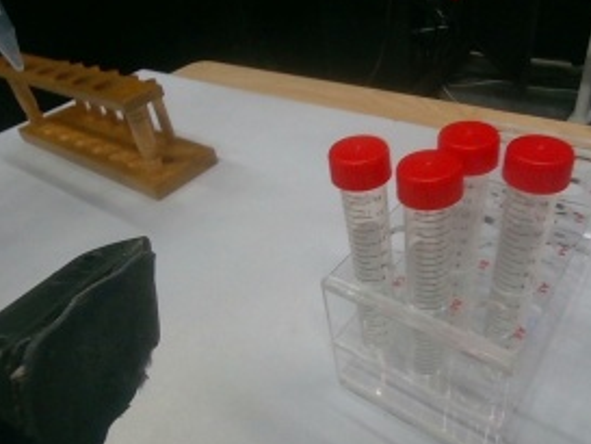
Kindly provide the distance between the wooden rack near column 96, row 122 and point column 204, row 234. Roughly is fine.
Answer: approximately 24 centimeters
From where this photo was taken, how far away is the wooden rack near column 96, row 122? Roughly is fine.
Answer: approximately 51 centimeters
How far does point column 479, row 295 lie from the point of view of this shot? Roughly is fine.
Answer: approximately 17 centimeters
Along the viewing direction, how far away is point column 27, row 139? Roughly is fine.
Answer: approximately 52 centimeters
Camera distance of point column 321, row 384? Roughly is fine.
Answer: approximately 23 centimeters
